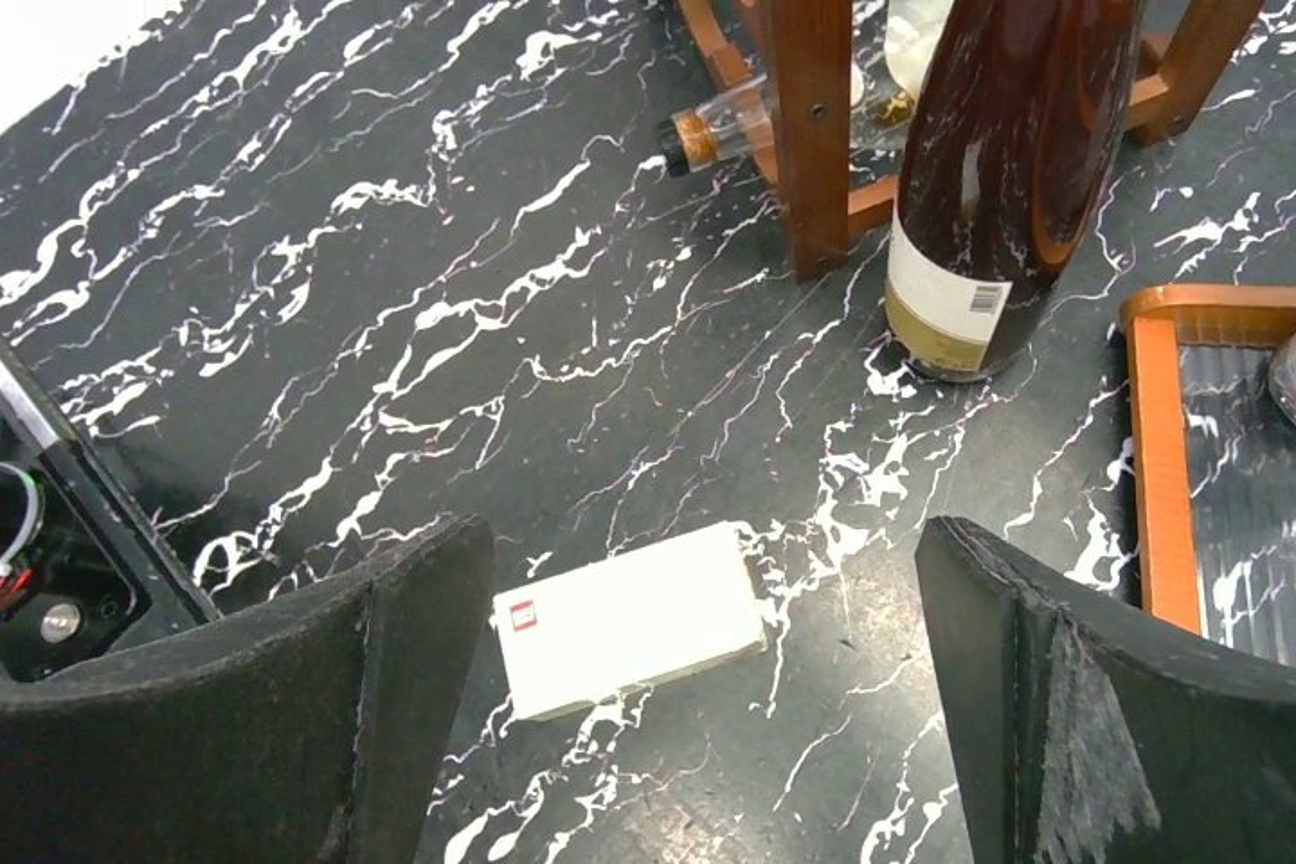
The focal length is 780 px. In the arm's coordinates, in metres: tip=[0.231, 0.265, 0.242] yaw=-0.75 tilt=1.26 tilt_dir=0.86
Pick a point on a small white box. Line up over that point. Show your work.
Small white box: at (638, 620)
Spot straight below the gripper: (793, 659)
Gap right in the picture ≈ -0.064 m
Gap up in the picture ≈ 0.014 m
Picture right, in the arm's axes = (cos(yaw), sin(yaw)) = (cos(-0.75), sin(-0.75)) = (0.732, -0.682)
Picture up, in the arm's axes = (-sin(yaw), cos(yaw)) = (0.682, 0.732)
Move = gap right · picture right + gap up · picture up = -0.064 · (0.732, -0.682) + 0.014 · (0.682, 0.732) = (-0.037, 0.054) m
Target = tip + move = (0.231, 0.265) + (-0.037, 0.054) = (0.194, 0.319) m
Distance to move = √((-0.037)² + 0.054²) = 0.065 m
Lined up to begin with (within 0.02 m)? 0.065 ≥ 0.02, so no
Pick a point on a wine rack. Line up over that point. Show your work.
Wine rack: at (823, 216)
Spot straight below the gripper: (793, 659)
Gap right in the picture ≈ 0.025 m
Gap up in the picture ≈ 0.199 m
Picture right, in the arm's axes = (cos(yaw), sin(yaw)) = (cos(-0.75), sin(-0.75)) = (0.732, -0.682)
Picture up, in the arm's axes = (-sin(yaw), cos(yaw)) = (0.682, 0.732)
Move = gap right · picture right + gap up · picture up = 0.025 · (0.732, -0.682) + 0.199 · (0.682, 0.732) = (0.154, 0.129) m
Target = tip + move = (0.231, 0.265) + (0.154, 0.129) = (0.385, 0.394) m
Distance to move = √(0.154² + 0.129²) = 0.201 m
Lined up to begin with (within 0.02 m)? 0.201 ≥ 0.02, so no
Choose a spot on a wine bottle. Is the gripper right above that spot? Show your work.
Wine bottle: at (1035, 62)
Spot straight below the gripper: (793, 659)
Gap right in the picture ≈ 0.087 m
Gap up in the picture ≈ 0.137 m
Picture right, in the arm's axes = (cos(yaw), sin(yaw)) = (cos(-0.75), sin(-0.75)) = (0.732, -0.682)
Picture up, in the arm's axes = (-sin(yaw), cos(yaw)) = (0.682, 0.732)
Move = gap right · picture right + gap up · picture up = 0.087 · (0.732, -0.682) + 0.137 · (0.682, 0.732) = (0.157, 0.041) m
Target = tip + move = (0.231, 0.265) + (0.157, 0.041) = (0.388, 0.306) m
Distance to move = √(0.157² + 0.041²) = 0.162 m
Lined up (within 0.02 m)? 0.162 ≥ 0.02, so no
